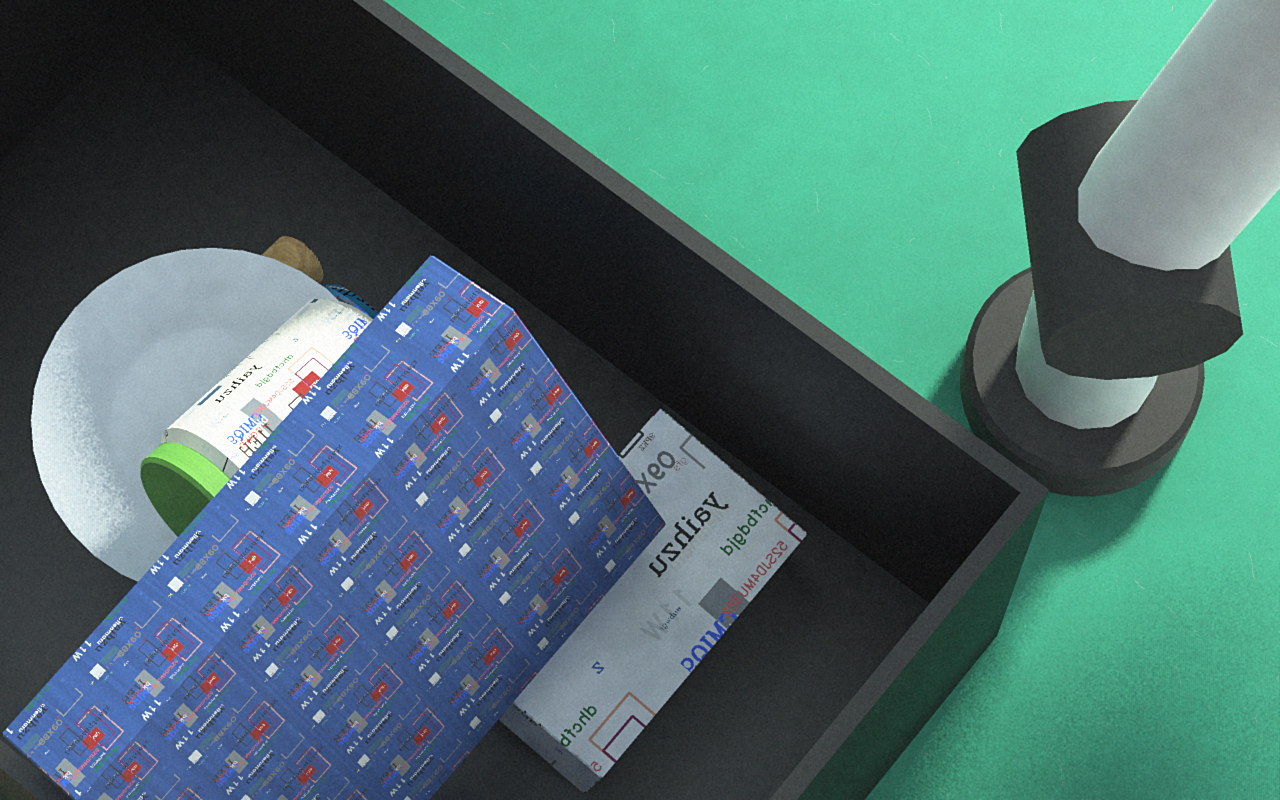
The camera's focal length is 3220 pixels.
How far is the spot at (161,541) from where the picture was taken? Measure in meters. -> 1.6
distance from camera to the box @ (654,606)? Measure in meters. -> 1.6
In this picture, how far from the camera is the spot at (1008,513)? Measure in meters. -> 1.5
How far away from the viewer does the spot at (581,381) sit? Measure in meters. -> 1.7
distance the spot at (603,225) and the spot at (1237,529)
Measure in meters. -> 0.4
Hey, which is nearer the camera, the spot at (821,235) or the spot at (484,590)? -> spot at (484,590)
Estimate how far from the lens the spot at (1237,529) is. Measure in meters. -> 1.7
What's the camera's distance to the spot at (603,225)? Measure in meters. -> 1.6
